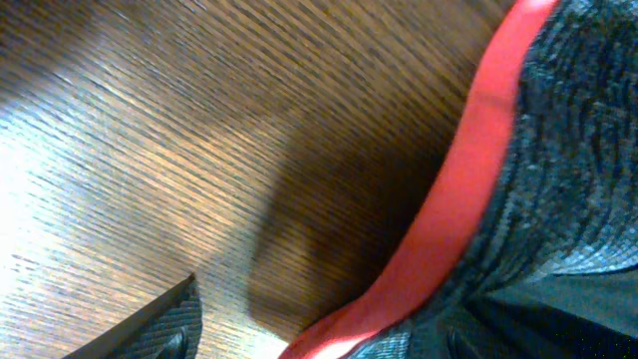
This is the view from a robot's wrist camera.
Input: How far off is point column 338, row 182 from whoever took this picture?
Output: Somewhere near 3.5 inches.
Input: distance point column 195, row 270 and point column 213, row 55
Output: That's roughly 2.4 inches.
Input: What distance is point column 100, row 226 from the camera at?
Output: Its depth is about 3.3 inches.
